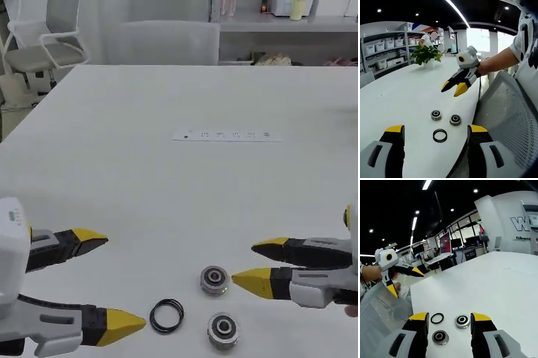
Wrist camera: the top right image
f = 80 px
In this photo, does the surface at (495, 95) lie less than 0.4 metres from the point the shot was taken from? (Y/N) Y
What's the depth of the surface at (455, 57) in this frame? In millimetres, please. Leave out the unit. 1675
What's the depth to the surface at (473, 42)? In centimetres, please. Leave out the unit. 444.6
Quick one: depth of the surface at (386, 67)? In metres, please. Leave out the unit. 1.746
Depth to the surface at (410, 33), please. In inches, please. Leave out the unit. 85.1
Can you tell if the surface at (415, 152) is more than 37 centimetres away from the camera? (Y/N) N
